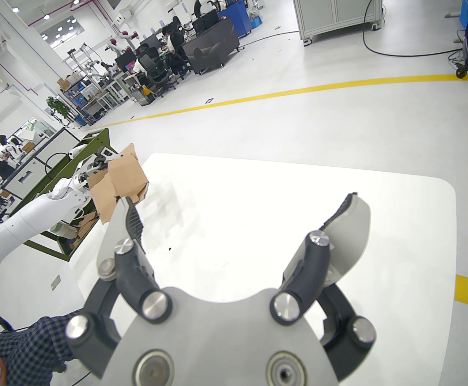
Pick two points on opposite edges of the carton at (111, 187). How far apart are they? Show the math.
Real size ≈ 14.9 cm
Opposite edges: (93, 199), (141, 168)
Size in the image = √((141 − 93)² + (199 − 168)²) = 57 px
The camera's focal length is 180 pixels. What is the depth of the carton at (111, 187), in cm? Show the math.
Depth = focal length × real size ÷ size in the image = 180 × 14.9 ÷ 57 = 47.1 cm
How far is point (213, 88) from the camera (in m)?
2.931
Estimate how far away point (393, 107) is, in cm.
114.6
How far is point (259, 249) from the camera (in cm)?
36.0
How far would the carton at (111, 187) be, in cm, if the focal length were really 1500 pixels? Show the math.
Depth = focal length × real size ÷ size in the image = 1500 × 14.9 ÷ 57 = 392.1 cm
